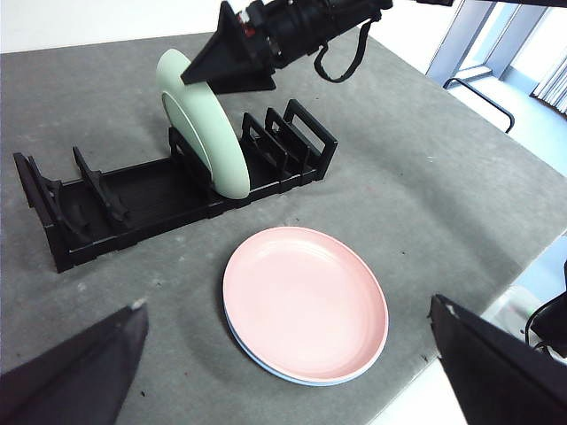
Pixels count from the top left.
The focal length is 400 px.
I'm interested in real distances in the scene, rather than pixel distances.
**Let me check the distance from the point at (89, 410) to the point at (498, 322).**
Approximately 578 millimeters.

**Of the point at (89, 410) and the point at (118, 238), which lies nearer to the camera?**
The point at (89, 410).

**the depth at the point at (498, 322)?**
Approximately 555 millimeters.

**please estimate depth for the point at (127, 26)**
Approximately 789 millimeters.

**What's the straight distance from the point at (316, 76) over to the point at (127, 26)?**
Approximately 397 millimeters.

**For the point at (271, 366) and the point at (316, 76), which is farther from the camera?**
The point at (316, 76).

**Depth estimate for the point at (139, 269), please.**
Approximately 476 millimeters.

